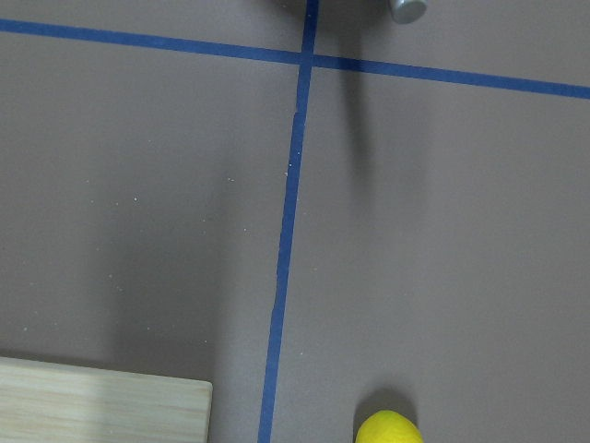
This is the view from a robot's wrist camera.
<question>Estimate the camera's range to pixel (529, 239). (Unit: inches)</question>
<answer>approx. 13.9 inches</answer>
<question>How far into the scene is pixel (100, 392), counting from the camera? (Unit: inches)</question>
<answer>approx. 13.0 inches</answer>
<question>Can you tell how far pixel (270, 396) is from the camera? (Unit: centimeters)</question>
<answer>approx. 34.5 centimeters</answer>
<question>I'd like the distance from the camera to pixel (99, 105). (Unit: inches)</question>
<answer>approx. 13.6 inches</answer>
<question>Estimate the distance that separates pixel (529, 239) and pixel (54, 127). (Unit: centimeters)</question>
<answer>approx. 40.0 centimeters</answer>
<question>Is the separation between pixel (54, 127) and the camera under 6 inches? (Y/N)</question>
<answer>N</answer>
